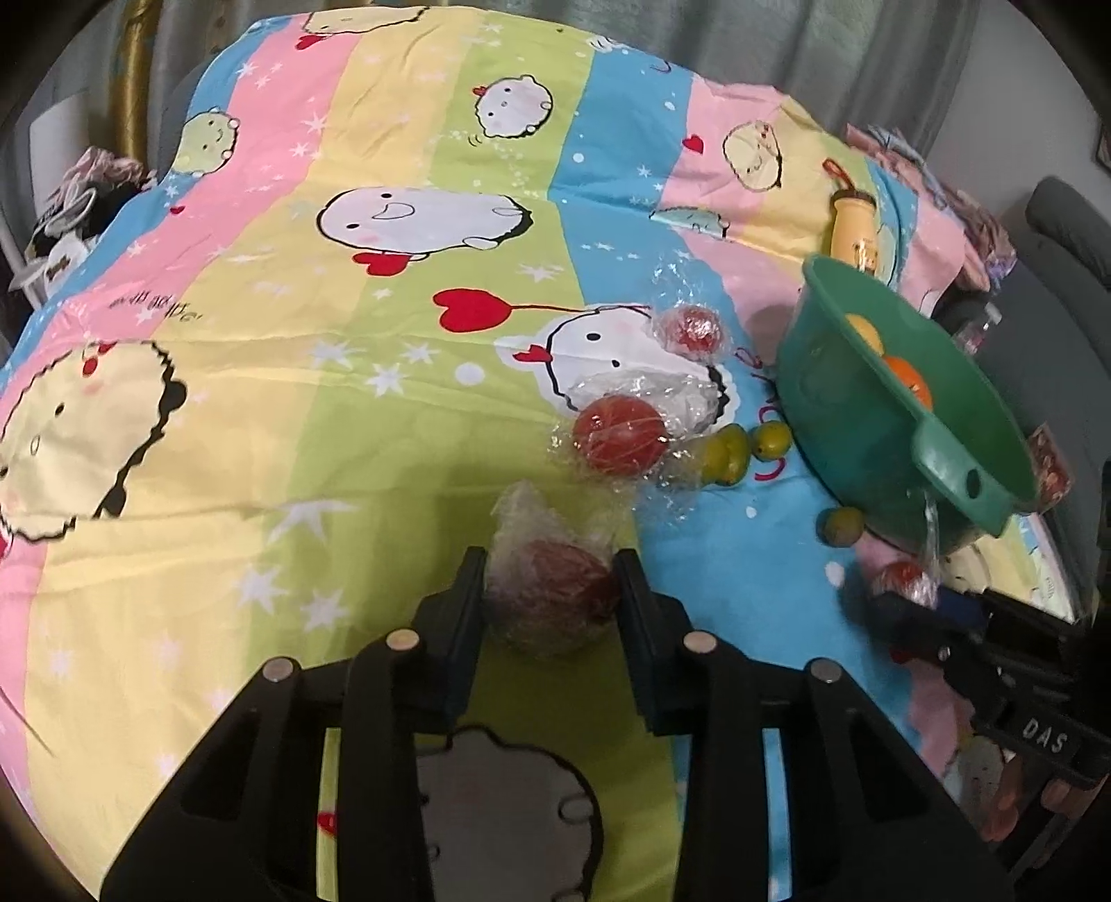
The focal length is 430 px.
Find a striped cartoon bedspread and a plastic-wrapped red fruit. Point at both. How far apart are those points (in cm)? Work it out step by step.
Striped cartoon bedspread: at (268, 418), depth ≈ 13.9 cm
Plastic-wrapped red fruit: at (619, 434), depth ≈ 14.4 cm
Gap across the image ≈ 13.4 cm
Depth gap = 14.4 - 13.9 = 0.5 cm
Straight-line distance = √(gap across the image² + depth gap²) = √(13.4² + 0.5²) = 13.4 cm
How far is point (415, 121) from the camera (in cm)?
30.3
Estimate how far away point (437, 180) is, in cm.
33.9
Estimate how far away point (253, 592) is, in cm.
9.9
